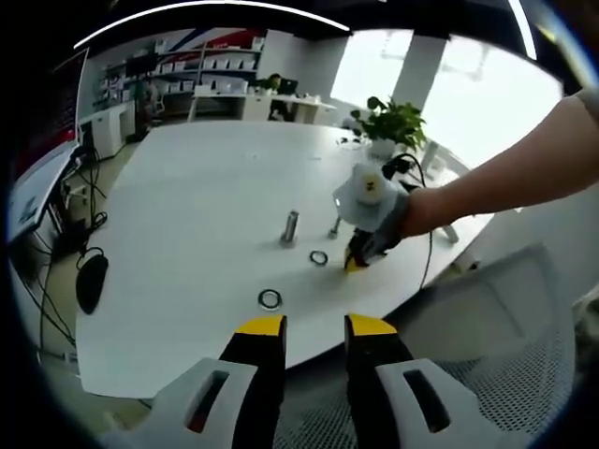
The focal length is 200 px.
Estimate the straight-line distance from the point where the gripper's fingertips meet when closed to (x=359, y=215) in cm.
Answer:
12.3

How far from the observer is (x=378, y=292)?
1.090 ft

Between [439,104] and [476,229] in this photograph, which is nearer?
[476,229]

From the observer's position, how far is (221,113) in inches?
152.99

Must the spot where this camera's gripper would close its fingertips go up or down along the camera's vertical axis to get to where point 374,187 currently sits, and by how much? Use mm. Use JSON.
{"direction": "up", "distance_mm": 91}

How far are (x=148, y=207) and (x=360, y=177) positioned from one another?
1.466ft

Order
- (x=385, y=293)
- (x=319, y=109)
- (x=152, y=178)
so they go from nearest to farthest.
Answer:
(x=385, y=293), (x=152, y=178), (x=319, y=109)

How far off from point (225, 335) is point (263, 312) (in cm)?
6.5

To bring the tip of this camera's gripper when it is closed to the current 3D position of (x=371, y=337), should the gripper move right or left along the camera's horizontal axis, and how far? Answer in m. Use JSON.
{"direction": "right", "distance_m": 0.031}

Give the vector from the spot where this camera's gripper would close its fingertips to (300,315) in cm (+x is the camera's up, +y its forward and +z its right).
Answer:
(-7.6, 14.5, -1.4)

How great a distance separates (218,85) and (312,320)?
5253 millimetres

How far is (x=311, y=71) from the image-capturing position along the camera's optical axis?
12.557ft

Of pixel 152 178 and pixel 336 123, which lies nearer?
pixel 152 178

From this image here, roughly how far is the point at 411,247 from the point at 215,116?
15.882 feet

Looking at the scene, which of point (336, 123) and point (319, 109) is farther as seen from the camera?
point (336, 123)

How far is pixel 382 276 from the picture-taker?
1.190 feet

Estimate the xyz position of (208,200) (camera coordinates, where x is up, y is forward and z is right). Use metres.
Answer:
(0.063, 0.404, -0.237)

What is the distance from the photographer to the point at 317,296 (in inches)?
11.80

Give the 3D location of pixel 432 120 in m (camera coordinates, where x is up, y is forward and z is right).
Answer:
(1.497, 2.075, 1.662)

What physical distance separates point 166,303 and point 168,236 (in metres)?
0.141

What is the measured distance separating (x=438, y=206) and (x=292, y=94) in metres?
3.830

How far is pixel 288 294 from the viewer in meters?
0.291

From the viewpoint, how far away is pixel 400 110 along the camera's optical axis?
0.835m

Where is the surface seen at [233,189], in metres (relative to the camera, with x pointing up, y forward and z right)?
(0.097, 0.458, -0.195)

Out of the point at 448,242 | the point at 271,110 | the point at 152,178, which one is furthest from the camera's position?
the point at 271,110

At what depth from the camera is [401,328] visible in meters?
0.286

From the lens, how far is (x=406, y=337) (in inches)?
10.59
